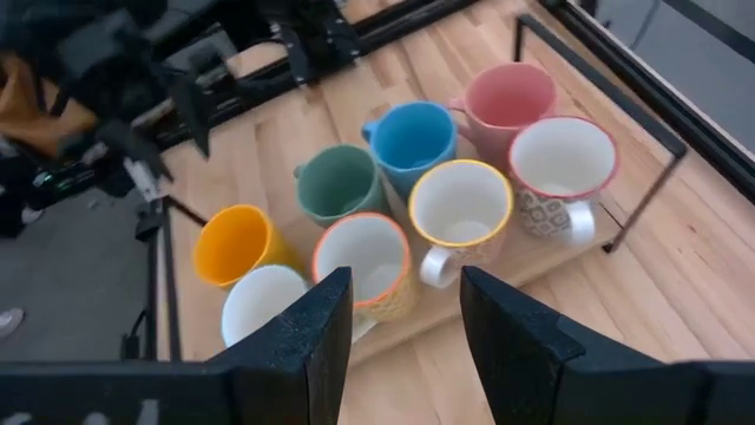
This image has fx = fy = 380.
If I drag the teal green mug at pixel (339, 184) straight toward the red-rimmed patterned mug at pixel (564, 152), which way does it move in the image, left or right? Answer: right
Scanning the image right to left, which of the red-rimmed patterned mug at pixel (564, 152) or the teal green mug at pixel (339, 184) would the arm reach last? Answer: the teal green mug
